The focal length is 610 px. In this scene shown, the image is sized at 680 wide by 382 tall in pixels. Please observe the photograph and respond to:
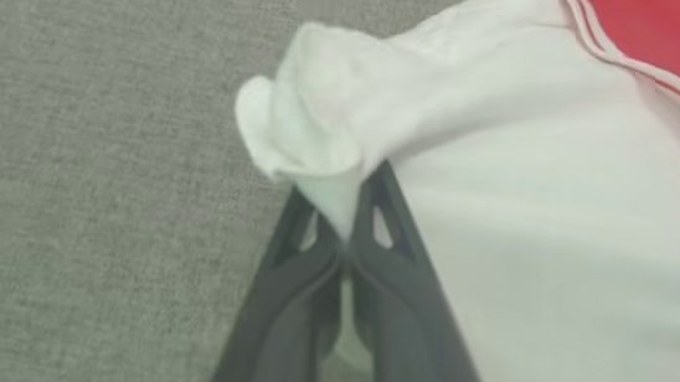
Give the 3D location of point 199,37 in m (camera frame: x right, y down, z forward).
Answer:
(-0.048, -0.053, 0.205)

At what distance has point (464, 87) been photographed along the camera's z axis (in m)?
0.138

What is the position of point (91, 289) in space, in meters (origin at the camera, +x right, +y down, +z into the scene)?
(-0.064, 0.025, 0.163)

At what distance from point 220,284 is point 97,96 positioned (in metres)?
0.072

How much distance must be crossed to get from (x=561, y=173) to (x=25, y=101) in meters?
0.155

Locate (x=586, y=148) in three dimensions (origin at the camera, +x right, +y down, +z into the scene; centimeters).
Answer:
(6.1, -1.1, 14.6)

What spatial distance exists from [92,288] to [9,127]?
0.187ft

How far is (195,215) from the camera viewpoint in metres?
0.175

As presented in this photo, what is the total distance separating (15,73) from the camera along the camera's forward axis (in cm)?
18.9

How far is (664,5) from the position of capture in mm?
243

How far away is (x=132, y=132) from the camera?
0.184 metres

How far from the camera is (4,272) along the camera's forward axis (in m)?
0.162

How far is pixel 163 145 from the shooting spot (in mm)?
184

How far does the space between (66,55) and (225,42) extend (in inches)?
1.97

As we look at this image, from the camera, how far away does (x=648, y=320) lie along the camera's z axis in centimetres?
13.6

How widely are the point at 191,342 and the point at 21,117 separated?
3.36 inches

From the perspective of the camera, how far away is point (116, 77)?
193 mm
